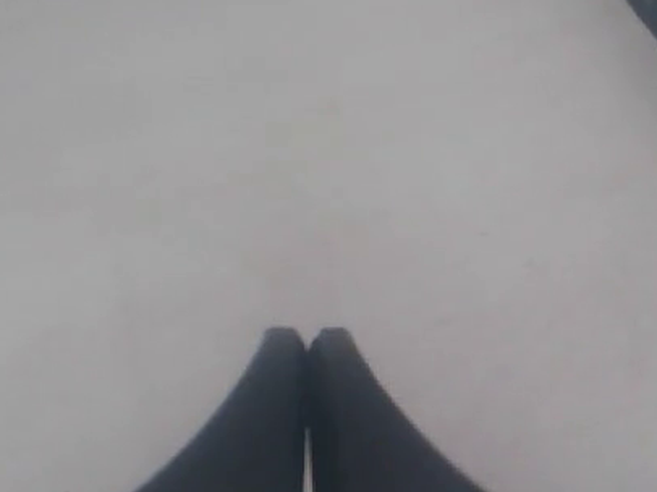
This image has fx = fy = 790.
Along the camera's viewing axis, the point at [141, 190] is 375 mm out.
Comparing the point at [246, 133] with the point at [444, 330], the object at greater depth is the point at [246, 133].
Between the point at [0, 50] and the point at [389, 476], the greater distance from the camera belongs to the point at [0, 50].
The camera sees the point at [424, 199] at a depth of 351 mm.
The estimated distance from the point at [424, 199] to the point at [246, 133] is 95 mm.
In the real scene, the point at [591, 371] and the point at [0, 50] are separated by 347 mm, point to point.
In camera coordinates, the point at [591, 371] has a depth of 305 mm.
